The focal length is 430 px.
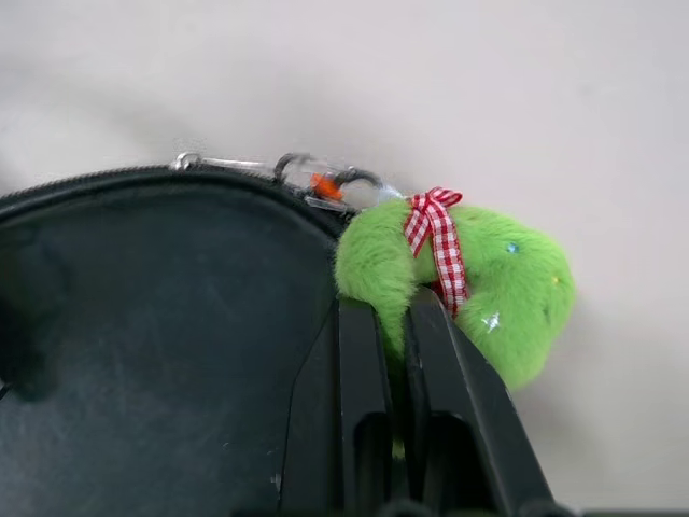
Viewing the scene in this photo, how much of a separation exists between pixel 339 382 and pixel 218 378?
2.23 inches

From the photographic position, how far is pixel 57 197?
13.1 centimetres

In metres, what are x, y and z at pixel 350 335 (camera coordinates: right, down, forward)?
(0.002, 0.013, 0.073)

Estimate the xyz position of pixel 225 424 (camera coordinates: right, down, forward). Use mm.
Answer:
(-29, 42, 106)

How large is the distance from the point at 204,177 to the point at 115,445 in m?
0.079

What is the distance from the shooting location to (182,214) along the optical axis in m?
0.131

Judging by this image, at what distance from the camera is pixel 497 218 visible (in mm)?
106

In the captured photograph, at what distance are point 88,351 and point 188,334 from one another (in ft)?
0.086

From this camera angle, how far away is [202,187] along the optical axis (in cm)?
13.4

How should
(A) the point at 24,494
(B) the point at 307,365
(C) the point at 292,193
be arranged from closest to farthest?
1. (B) the point at 307,365
2. (A) the point at 24,494
3. (C) the point at 292,193

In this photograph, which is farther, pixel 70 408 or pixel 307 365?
pixel 70 408

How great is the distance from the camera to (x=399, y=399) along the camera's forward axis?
74mm

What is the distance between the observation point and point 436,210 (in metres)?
0.101

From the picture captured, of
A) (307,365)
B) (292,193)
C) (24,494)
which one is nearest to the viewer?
(307,365)

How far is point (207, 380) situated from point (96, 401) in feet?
0.092

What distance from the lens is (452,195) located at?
0.109 m

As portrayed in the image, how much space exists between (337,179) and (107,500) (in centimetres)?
11.0

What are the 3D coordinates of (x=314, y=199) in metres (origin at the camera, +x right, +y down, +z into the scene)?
(-0.008, -0.018, 0.135)

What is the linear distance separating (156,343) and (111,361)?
12 millimetres

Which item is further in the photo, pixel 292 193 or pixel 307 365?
pixel 292 193

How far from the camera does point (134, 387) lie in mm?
109

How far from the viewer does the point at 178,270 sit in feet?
0.405

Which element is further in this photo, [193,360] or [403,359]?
[193,360]
